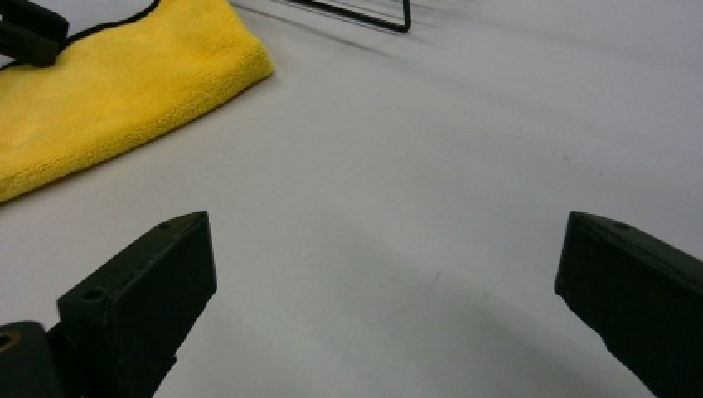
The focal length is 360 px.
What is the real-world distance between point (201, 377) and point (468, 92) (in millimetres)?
183

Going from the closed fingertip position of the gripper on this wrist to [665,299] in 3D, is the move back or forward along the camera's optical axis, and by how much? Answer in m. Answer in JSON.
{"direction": "back", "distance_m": 0.048}

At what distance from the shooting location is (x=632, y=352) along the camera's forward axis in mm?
72

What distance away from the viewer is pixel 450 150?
174mm

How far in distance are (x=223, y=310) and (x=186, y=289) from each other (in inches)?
2.99

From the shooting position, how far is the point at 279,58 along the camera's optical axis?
250 mm

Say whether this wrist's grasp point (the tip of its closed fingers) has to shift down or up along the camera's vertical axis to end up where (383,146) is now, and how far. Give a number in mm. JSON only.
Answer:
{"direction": "up", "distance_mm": 33}

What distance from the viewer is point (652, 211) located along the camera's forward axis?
0.14 meters

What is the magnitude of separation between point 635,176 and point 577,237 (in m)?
0.09

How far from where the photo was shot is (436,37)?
230mm

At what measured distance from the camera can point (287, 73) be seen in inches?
9.36

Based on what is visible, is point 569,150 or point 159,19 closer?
point 569,150

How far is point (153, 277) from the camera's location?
0.07m

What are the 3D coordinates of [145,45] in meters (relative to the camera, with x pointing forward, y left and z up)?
(0.261, 0.150, 0.112)

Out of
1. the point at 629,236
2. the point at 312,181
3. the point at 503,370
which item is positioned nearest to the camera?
the point at 629,236

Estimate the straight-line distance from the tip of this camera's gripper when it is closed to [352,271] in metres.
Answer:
0.04

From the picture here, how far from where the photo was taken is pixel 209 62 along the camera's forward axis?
0.754 feet

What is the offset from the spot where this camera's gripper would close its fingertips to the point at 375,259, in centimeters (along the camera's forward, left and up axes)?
(3.5, -0.1, -1.8)

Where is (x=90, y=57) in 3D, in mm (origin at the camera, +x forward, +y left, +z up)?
(268, 196, 106)

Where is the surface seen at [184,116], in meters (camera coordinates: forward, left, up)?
(0.221, 0.102, 0.050)

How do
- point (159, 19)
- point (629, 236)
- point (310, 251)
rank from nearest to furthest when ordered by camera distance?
1. point (629, 236)
2. point (310, 251)
3. point (159, 19)

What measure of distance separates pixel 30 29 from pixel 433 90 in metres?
0.30

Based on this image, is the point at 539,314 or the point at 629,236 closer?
the point at 629,236

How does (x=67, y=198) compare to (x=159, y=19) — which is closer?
(x=67, y=198)

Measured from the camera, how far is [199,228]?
0.273ft

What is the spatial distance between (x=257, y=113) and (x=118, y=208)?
9.3cm

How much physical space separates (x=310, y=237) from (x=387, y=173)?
0.05 m
